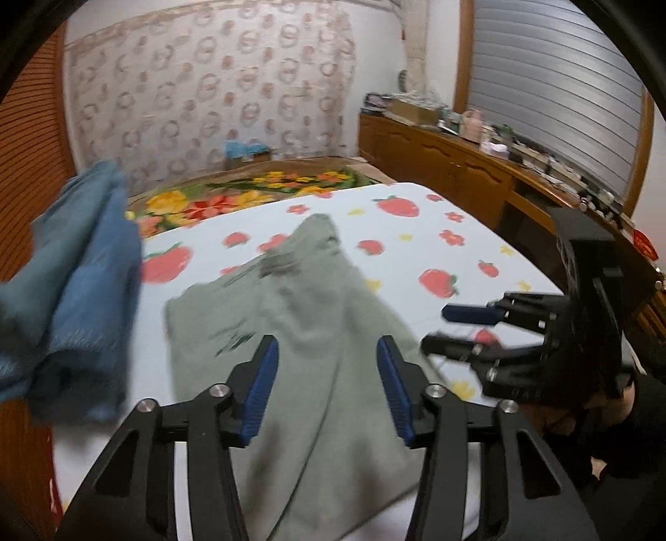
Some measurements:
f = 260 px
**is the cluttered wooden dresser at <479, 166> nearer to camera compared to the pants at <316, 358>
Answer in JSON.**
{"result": false}

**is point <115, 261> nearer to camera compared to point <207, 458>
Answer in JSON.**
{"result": false}

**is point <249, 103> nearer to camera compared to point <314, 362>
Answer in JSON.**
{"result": false}

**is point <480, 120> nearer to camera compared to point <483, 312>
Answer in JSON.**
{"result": false}

